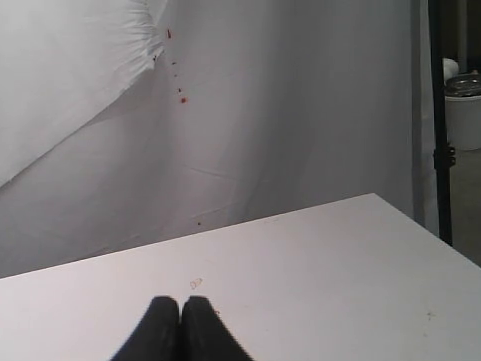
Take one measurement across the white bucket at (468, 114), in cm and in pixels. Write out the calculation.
Real span: about 25.6 cm
Edges: (469, 97), (469, 149)
Apparent span = 149 - 97 = 52 px
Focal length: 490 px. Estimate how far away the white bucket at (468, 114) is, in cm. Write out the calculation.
Distance = focal length * real span / apparent span = 490 * 25.6 / 52 = 241.2 cm
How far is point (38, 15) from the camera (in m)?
0.813
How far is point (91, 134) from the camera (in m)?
0.910
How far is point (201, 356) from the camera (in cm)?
8.7
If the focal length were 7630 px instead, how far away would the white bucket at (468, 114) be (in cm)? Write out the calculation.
Distance = focal length * real span / apparent span = 7630 * 25.6 / 52 = 3756.3 cm
